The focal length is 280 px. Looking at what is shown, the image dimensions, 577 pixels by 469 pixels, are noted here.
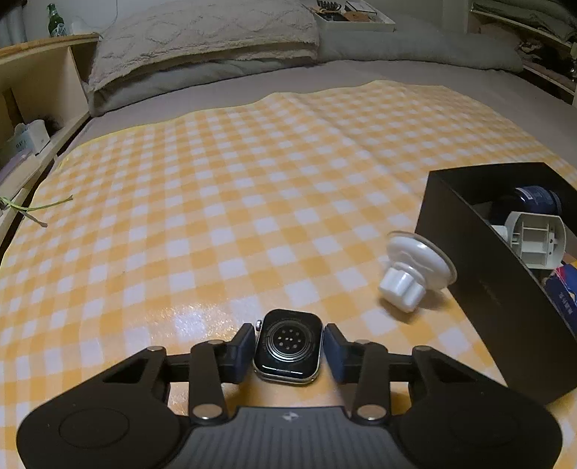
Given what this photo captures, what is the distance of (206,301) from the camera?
180 mm

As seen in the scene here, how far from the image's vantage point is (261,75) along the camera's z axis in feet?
2.43

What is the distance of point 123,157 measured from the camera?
378 mm

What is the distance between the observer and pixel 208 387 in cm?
6.7

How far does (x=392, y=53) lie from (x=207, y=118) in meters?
0.83

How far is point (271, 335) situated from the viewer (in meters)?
0.14

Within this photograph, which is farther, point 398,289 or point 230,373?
point 398,289

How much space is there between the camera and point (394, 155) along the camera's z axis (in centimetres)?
33.7

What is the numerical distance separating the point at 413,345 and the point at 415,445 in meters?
0.12

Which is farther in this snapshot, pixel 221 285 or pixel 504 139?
pixel 504 139

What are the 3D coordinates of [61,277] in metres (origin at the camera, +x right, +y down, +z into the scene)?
(-0.215, 0.033, 0.196)

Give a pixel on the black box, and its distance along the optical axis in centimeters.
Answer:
(488, 277), 14.0 centimeters

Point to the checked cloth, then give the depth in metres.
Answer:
(253, 187), 0.291 metres

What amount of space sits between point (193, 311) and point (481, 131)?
21.43 inches

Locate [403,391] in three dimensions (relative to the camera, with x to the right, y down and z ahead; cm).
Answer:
(6.5, 8.6, 12.8)

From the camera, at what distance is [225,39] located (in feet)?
2.15

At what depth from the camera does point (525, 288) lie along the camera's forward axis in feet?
0.36

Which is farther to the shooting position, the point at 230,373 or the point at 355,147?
the point at 355,147

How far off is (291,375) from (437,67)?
3.898ft
